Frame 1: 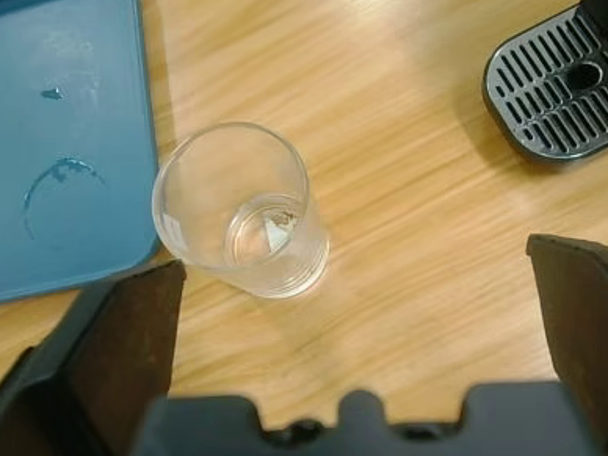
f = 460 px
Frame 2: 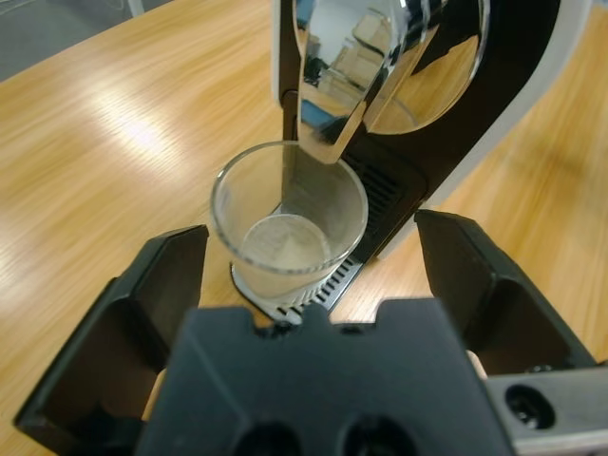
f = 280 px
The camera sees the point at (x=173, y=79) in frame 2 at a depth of 30.6 centimeters.
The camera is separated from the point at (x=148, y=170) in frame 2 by 25.2 centimeters.
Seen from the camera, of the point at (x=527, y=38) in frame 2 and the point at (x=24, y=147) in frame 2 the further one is the point at (x=24, y=147) in frame 2.
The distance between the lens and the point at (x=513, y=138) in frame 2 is 33.5 centimeters.
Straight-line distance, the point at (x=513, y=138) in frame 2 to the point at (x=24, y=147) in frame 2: 51.0 centimeters.
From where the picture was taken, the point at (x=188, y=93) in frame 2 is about 30.0 centimeters away.
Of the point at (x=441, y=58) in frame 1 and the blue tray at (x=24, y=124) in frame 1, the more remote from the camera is the blue tray at (x=24, y=124) in frame 1.
